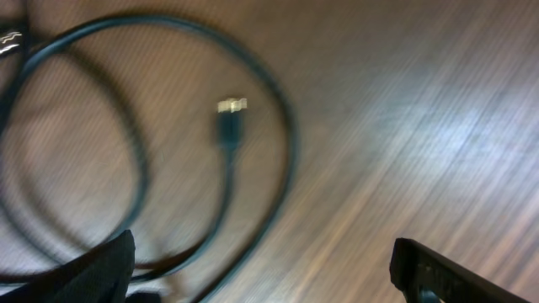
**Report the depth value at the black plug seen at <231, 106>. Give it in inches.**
6.4 inches

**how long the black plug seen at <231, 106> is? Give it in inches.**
1.2 inches

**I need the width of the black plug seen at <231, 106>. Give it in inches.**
0.6 inches

